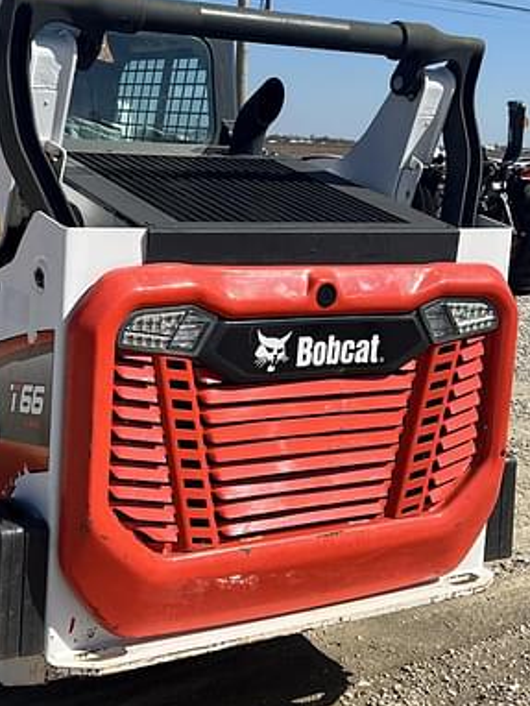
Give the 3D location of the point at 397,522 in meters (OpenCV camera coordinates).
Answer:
(0.38, 0.49, 3.65)

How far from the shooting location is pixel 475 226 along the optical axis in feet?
12.9

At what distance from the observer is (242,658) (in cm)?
441

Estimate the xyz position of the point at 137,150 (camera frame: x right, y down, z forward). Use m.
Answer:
(-0.46, -0.73, 4.35)

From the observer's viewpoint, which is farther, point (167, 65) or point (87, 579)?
point (167, 65)

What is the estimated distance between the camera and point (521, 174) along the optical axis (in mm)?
13897

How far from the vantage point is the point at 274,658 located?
14.5 ft

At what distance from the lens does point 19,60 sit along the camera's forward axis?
10.3 feet

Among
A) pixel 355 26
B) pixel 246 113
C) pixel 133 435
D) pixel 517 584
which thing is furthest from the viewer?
pixel 517 584

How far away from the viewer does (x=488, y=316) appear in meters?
3.75

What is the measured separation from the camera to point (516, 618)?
4976 mm

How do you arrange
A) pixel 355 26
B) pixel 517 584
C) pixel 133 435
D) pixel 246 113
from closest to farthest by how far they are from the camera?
pixel 133 435
pixel 355 26
pixel 246 113
pixel 517 584

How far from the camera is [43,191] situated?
10.3 ft

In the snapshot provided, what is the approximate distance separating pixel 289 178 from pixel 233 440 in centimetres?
113

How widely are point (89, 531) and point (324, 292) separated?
0.88m

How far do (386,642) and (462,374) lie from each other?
1362mm

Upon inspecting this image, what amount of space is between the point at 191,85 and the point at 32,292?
1724mm

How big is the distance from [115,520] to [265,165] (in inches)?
60.8

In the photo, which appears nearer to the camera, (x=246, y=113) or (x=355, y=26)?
(x=355, y=26)

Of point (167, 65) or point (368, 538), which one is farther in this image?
point (167, 65)

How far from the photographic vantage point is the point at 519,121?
821 centimetres

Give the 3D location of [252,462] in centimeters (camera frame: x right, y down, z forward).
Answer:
(-4, 29, 333)

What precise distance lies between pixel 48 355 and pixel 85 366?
0.15 m
